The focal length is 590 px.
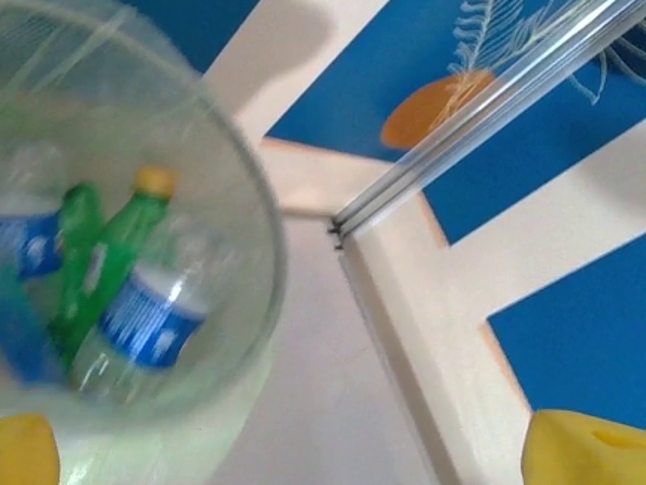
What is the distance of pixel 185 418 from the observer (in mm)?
258

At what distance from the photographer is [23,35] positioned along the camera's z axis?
0.339 meters

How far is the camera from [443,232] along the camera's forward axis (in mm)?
856

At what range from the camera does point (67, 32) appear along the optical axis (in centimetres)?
35.1

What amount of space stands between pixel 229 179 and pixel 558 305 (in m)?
0.509

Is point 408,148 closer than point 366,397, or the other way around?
point 366,397

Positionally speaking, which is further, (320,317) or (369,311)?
(369,311)

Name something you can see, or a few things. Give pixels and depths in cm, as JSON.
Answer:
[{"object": "green bottle", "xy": [123, 241], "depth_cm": 39.1}, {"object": "blue-labelled bottle", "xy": [148, 323], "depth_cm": 33.6}, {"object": "bin", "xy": [249, 226], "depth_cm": 38.2}]

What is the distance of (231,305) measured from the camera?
1.164 ft

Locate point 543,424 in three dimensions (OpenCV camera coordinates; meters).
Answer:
(0.033, 0.027, 0.091)

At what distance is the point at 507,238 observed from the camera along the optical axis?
0.791 m

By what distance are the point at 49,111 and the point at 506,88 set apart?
0.576 m

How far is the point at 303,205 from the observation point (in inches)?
34.69

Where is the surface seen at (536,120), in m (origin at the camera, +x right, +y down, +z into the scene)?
(0.272, -0.157, 0.765)

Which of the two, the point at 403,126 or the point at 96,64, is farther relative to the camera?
the point at 403,126

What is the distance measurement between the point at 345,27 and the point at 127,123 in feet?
0.869

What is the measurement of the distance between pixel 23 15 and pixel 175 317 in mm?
200

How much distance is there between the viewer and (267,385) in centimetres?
66.8
